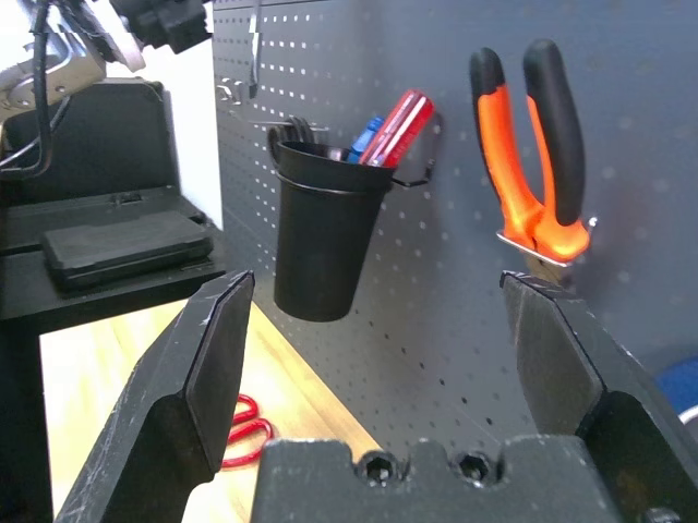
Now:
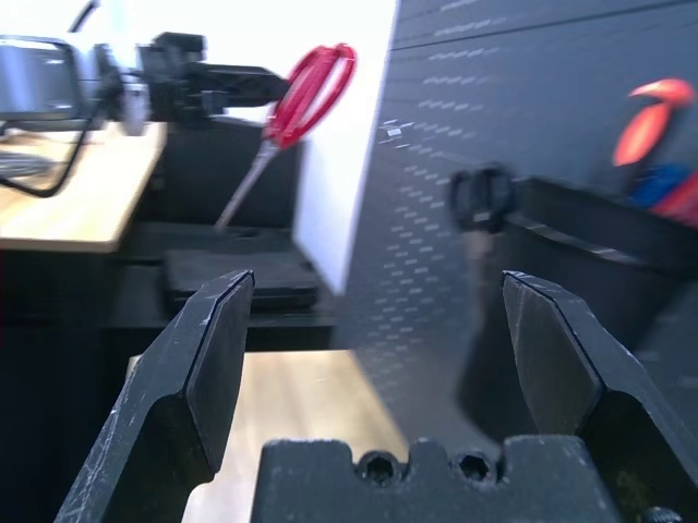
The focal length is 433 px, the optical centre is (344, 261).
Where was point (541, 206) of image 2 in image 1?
[292, 166]
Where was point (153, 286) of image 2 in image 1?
[41, 270]
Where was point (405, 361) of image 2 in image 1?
hidden
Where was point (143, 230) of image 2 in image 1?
[11, 216]
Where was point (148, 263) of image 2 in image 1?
[29, 248]
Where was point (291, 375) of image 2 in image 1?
hidden
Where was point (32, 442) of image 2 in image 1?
out of view
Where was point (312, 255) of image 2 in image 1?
[198, 208]
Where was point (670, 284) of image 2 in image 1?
[375, 202]
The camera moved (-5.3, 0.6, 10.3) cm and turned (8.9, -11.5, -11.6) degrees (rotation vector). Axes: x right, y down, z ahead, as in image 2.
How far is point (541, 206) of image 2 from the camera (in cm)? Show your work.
Match in image 1: (292, 166)
Lens distortion: small
Corrected for the turn = (292, 166) rotated by (-8.9, 11.5, 11.6) degrees = (392, 235)
Shift in x = 392 - 541 = -149 px
Pixels from centre = 392 - 344 = 48 px
Depth = (focal length * move right - pixels from centre * move ahead) / shift = (433 * (-5.3) - 48 * 10.3) / (-149) = (-2294.9 - 494.4) / (-149) = -2789.3 / (-149) = 18.7 cm
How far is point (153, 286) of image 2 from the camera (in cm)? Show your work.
Match in image 1: (41, 270)
Lens distortion: small
Corrected for the turn = (41, 270) rotated by (-8.9, 11.5, 11.6) degrees = (152, 286)
Shift in x = 152 - 153 = -1 px, too small to triangulate
Depth: about 95.7 cm
